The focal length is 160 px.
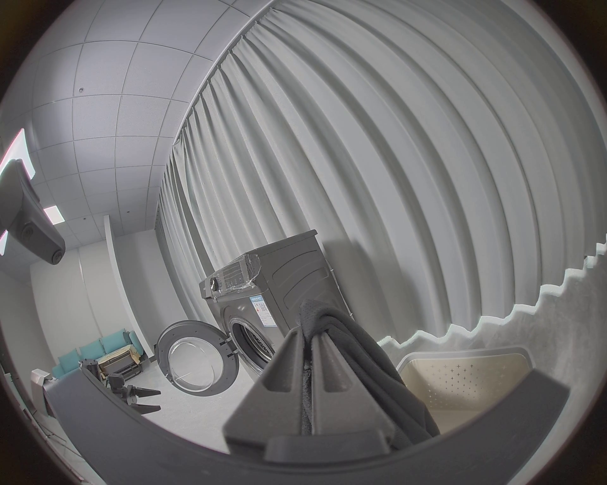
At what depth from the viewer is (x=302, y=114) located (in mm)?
801

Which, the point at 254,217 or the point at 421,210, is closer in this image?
the point at 421,210

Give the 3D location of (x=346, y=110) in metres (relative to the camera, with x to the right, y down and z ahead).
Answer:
(0.209, -0.654, 0.668)

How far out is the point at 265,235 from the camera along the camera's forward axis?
119.2 centimetres

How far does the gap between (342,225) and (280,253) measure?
48.5 cm

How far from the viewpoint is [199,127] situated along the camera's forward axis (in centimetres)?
146.1

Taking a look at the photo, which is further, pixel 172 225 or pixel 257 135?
pixel 172 225

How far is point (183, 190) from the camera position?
5.839ft

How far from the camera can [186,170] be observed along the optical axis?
1.69 meters

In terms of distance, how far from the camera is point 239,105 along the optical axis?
1063mm

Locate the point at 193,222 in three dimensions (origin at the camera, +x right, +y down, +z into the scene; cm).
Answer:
(-134.8, -23.8, 176.4)

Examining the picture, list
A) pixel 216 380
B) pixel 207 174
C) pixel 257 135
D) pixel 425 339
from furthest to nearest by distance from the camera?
1. pixel 207 174
2. pixel 257 135
3. pixel 425 339
4. pixel 216 380

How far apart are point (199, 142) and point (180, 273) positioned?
2.22m

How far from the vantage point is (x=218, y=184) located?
54.95 inches

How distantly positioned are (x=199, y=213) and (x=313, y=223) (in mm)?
1495

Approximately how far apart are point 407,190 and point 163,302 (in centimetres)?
509.3

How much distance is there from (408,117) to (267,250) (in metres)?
0.84

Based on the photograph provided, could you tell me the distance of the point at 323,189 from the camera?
94.1 centimetres

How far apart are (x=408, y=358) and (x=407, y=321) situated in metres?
0.51

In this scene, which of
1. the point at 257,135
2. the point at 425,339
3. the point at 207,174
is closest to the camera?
the point at 425,339

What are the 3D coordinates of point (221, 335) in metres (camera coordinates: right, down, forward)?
(-0.437, 0.492, 0.731)

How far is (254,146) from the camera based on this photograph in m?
1.05

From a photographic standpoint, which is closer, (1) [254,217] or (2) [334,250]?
(2) [334,250]
